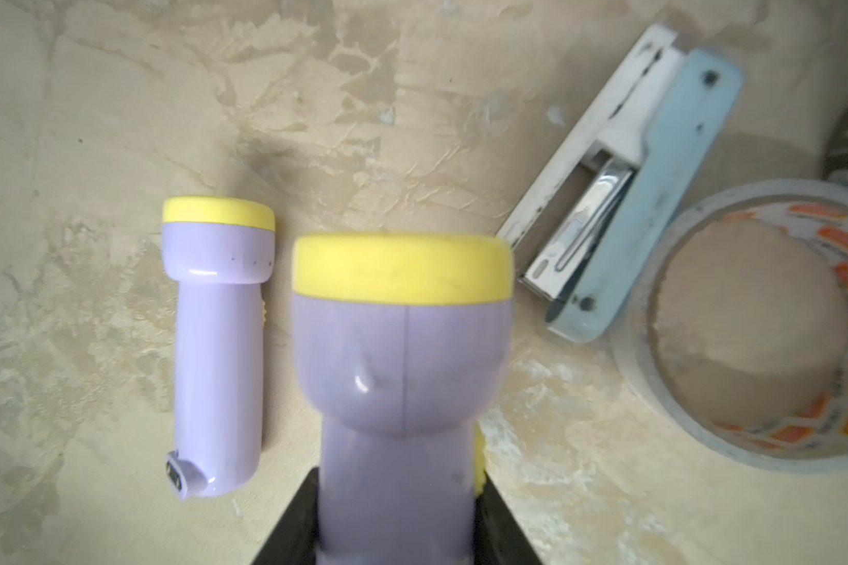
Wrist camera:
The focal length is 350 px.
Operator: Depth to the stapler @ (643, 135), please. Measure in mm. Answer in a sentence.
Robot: In camera coordinates, the stapler @ (643, 135) has a depth of 121mm.
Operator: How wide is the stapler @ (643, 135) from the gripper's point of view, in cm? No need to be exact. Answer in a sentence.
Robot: Width-wise, the stapler @ (643, 135) comes in at 4cm.
